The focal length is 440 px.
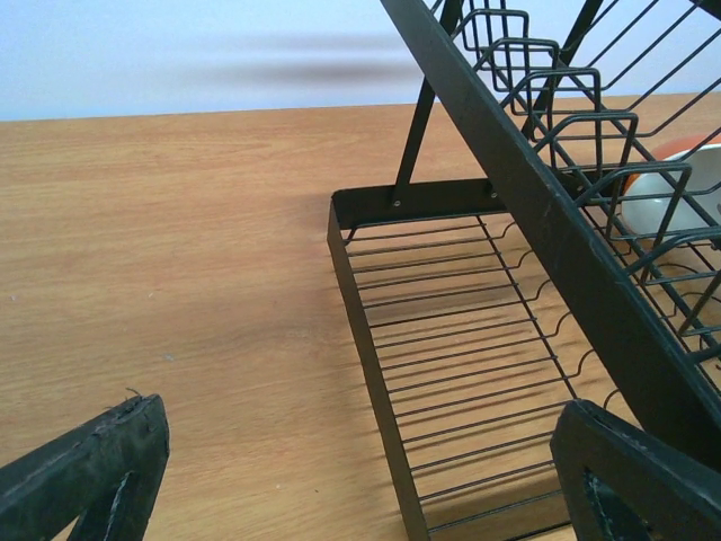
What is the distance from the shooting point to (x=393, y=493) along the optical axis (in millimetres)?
296

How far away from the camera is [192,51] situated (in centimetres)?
45.9

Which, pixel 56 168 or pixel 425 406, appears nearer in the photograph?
pixel 425 406

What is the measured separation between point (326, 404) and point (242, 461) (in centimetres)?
6.9

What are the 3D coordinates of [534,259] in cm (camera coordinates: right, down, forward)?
(17.7, -0.7, 43.7)

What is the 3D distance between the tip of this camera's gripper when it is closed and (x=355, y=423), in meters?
0.239

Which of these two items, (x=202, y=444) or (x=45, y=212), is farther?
(x=45, y=212)

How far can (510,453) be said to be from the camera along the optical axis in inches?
12.66

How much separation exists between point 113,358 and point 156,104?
305mm

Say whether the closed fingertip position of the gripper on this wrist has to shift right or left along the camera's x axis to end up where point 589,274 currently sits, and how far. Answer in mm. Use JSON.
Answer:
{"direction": "right", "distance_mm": 57}

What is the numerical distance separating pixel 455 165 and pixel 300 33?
225mm

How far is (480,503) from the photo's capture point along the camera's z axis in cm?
29.9

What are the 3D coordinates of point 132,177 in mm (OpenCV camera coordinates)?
(-224, -89, 437)

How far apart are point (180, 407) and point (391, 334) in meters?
0.170

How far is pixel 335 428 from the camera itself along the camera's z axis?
0.317 metres

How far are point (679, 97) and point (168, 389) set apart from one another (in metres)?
0.824

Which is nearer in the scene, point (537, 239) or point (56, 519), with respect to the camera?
point (56, 519)

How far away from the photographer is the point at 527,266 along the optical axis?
16.98 inches

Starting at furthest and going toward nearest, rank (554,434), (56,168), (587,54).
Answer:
1. (587,54)
2. (56,168)
3. (554,434)

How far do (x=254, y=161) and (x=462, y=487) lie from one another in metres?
0.366

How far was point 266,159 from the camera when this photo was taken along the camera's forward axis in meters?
0.479

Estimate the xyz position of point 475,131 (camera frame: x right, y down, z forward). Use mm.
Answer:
(39, -45, 145)

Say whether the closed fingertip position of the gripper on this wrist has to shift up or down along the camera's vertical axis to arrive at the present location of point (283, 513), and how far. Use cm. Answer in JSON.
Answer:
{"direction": "down", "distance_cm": 12.4}

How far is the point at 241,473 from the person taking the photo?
11.48 inches

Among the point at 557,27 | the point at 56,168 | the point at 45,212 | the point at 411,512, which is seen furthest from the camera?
the point at 557,27

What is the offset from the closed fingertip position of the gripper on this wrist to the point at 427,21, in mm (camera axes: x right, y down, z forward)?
(27, -131, 79)

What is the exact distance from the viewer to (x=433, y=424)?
32.8 centimetres
